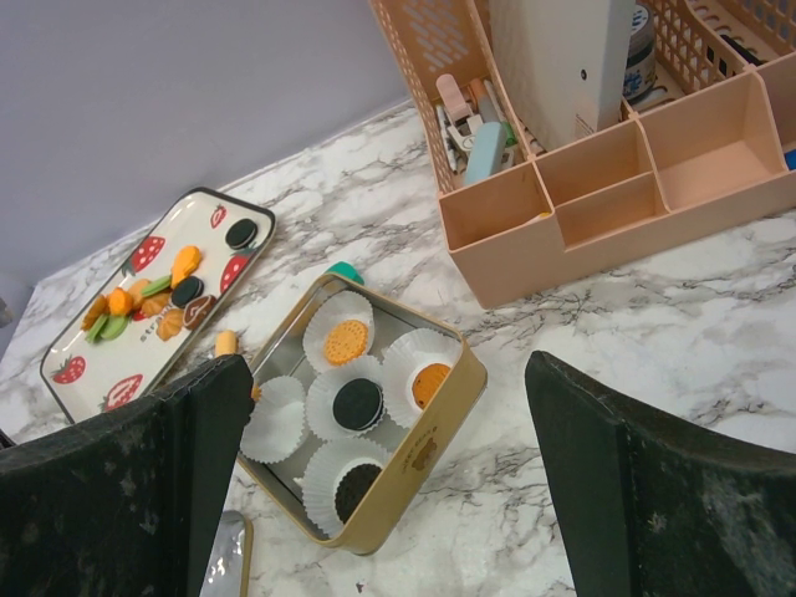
Someone wants to drag the peach desk organizer seen at column 689, row 167 to the black cookie seen at column 357, row 404. Do they drag it right or left in the picture? -> left
How do I get the peach desk organizer seen at column 689, row 167 to the location of the orange cookie seen at column 346, row 341? Answer in camera directions: left/right, up/down, forward/back. -> left 0.288m, down 0.148m and forward 0.070m
Would a 0.06m advance along the gripper axis leave the fingertips short of the level of the black cookie seen at column 357, row 404? (Y/N) -> Y
